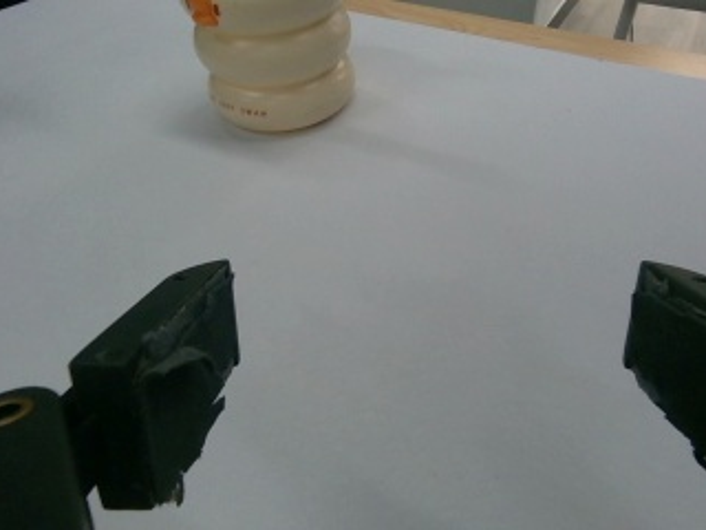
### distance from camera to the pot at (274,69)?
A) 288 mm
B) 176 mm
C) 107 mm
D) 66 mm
A)

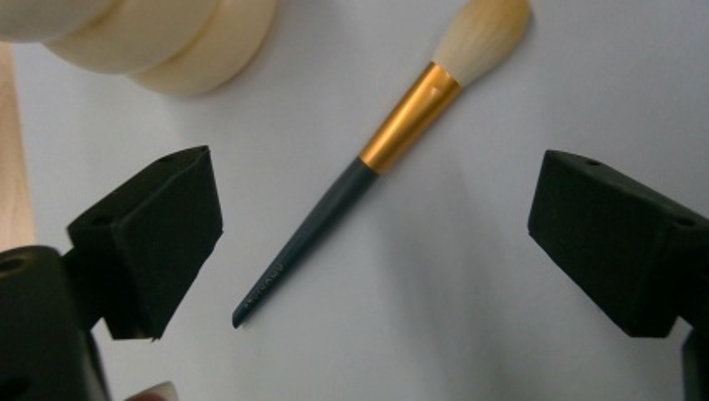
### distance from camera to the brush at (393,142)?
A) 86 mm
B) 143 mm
B)

